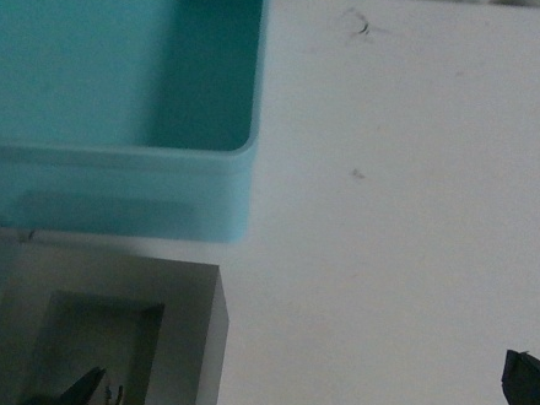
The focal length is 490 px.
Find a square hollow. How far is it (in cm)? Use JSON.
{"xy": [88, 330], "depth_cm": 20.9}
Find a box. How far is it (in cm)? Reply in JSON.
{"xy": [55, 96], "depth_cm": 35.6}
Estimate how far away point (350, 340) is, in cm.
28.2
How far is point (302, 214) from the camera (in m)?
0.317
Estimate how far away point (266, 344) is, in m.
0.282
